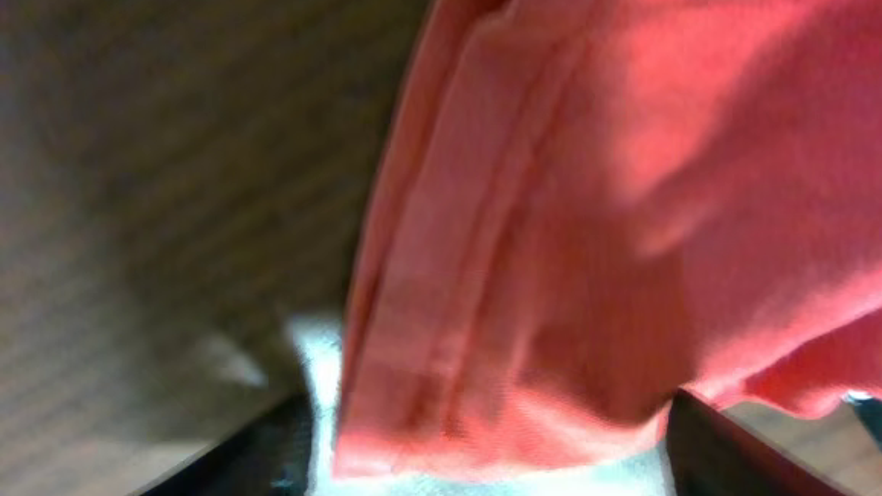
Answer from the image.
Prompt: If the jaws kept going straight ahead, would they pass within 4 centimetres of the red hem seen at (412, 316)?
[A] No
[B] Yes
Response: B

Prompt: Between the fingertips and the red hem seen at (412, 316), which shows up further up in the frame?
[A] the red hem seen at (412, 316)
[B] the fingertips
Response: A

